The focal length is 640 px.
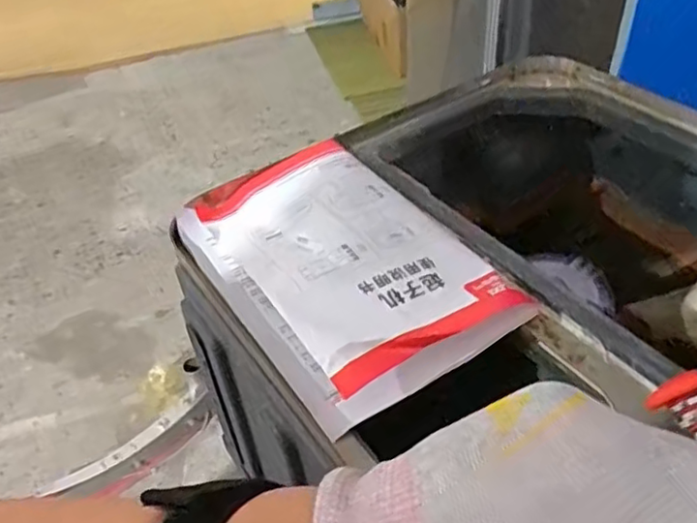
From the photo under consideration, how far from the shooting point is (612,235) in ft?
1.945

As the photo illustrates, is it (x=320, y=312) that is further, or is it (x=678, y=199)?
(x=678, y=199)

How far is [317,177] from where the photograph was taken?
440 millimetres

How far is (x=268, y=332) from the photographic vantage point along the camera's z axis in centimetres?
36.7

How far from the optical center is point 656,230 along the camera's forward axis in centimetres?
57.1

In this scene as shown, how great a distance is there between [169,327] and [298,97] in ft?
2.682

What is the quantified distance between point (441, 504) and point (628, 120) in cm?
47.9

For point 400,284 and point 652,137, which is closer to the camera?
point 400,284

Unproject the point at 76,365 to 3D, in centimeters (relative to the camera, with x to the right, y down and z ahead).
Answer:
(-47.4, 18.2, 112.6)

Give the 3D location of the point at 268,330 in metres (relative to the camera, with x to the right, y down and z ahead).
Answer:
(-0.046, 0.040, 0.369)

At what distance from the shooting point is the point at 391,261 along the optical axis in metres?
0.367

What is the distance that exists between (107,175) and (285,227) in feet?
3.892

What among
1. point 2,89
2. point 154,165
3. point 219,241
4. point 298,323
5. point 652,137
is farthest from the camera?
point 2,89

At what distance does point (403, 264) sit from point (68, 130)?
1.601m

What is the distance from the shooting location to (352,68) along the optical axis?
6.364 ft

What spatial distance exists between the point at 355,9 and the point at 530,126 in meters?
1.649

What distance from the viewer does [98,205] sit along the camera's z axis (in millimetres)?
1456

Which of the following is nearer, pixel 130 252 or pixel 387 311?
pixel 387 311

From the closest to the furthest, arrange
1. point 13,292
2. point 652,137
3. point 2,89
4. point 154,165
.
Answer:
point 652,137, point 13,292, point 154,165, point 2,89

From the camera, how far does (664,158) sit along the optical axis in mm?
541

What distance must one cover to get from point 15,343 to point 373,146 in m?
0.953

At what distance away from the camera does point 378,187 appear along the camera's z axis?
16.95 inches

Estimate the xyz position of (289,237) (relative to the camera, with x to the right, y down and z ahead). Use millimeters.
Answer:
(-36, -15, 397)
